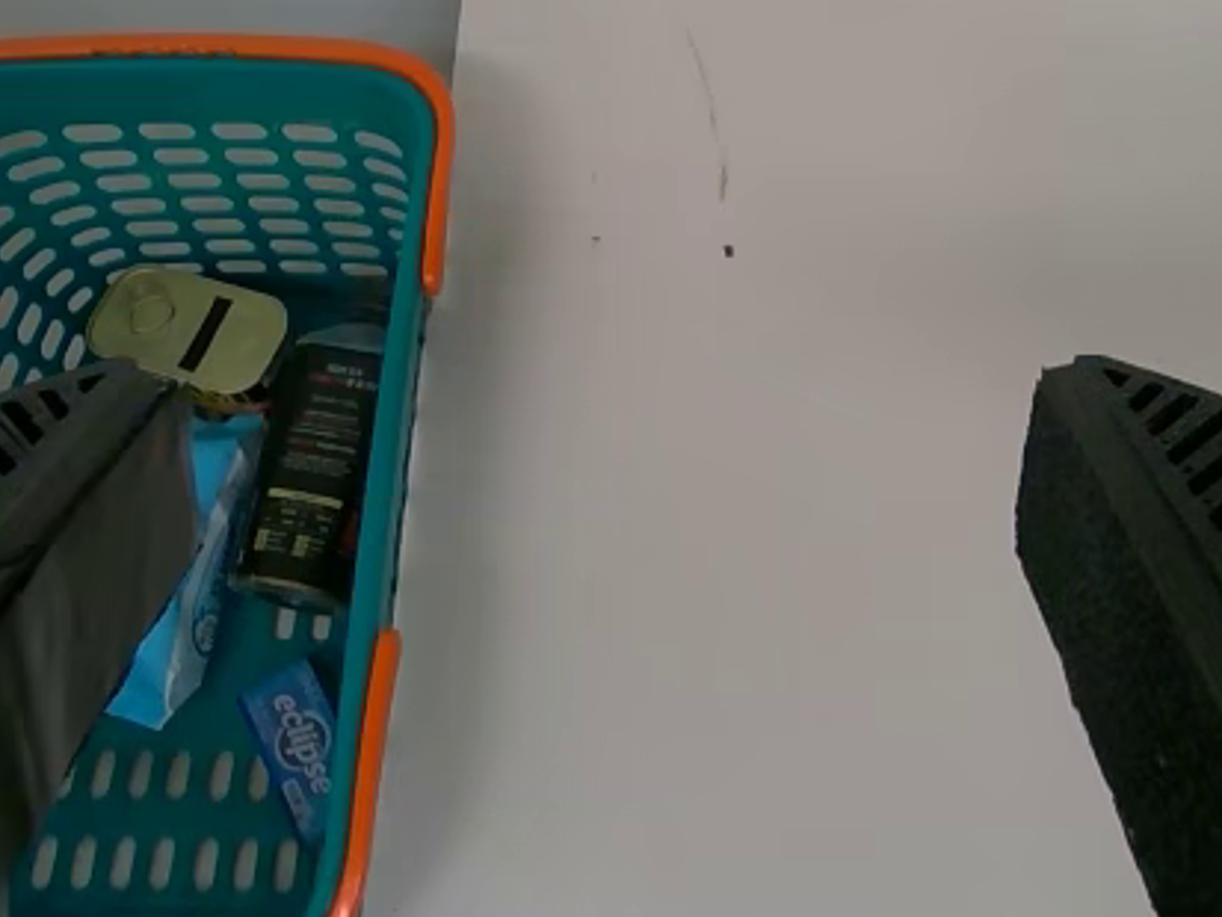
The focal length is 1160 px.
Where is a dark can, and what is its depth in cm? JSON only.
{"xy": [309, 468], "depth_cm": 53.4}
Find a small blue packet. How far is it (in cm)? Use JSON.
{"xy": [294, 746], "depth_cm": 51.8}
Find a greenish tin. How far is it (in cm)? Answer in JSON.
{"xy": [193, 329], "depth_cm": 58.7}
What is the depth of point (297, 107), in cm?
51.8
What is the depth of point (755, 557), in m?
0.441
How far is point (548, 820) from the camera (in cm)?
39.8
